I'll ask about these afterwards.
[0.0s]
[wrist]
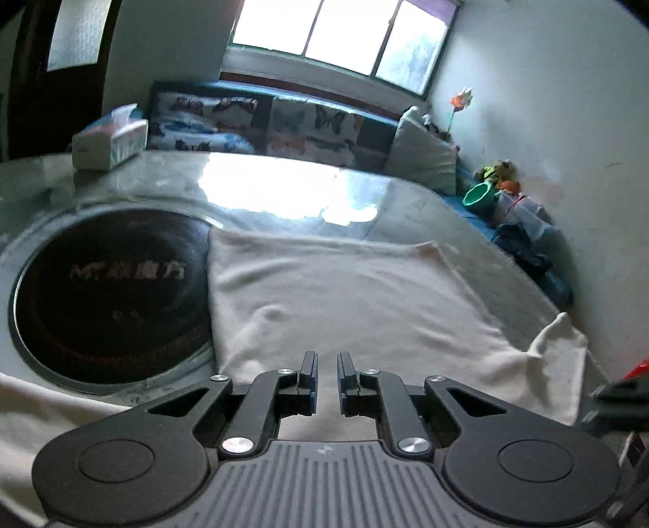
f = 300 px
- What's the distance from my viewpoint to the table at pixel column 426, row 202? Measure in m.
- roughly 0.601 m
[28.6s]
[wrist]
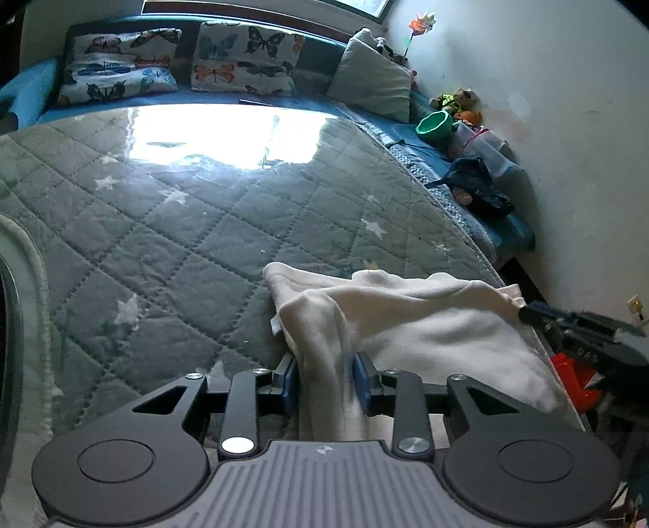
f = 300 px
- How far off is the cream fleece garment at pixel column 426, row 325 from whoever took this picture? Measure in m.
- roughly 0.208 m
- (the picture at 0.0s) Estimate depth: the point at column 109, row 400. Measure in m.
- roughly 0.138 m
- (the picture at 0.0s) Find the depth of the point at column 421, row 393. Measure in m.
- roughly 0.091 m
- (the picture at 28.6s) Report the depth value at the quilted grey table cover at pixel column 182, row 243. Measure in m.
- roughly 0.205 m
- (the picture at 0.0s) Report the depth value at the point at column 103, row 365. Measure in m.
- roughly 0.153 m
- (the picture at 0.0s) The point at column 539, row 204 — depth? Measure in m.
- roughly 1.703 m
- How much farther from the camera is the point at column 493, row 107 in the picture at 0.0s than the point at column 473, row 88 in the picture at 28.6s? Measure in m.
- 0.333 m
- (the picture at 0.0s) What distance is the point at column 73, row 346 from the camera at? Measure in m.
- roughly 0.152 m
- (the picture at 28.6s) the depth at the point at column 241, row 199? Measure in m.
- roughly 0.257 m
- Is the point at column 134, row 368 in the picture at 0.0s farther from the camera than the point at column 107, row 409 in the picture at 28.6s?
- yes
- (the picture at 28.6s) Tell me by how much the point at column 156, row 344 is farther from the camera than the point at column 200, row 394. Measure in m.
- roughly 0.071 m
